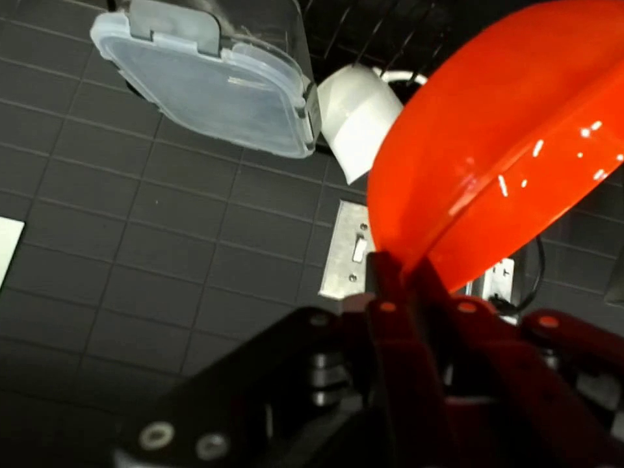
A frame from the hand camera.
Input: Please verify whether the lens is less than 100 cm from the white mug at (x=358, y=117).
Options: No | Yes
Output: Yes
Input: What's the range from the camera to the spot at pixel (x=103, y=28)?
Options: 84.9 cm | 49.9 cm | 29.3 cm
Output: 29.3 cm
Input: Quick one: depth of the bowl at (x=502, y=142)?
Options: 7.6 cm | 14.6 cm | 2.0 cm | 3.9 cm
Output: 14.6 cm
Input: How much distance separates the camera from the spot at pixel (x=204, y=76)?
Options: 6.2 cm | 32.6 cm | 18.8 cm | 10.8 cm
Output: 32.6 cm
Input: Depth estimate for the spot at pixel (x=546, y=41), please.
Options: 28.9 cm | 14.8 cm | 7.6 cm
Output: 14.8 cm
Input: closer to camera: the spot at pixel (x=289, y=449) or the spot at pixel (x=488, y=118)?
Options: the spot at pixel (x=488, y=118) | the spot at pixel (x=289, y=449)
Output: the spot at pixel (x=289, y=449)
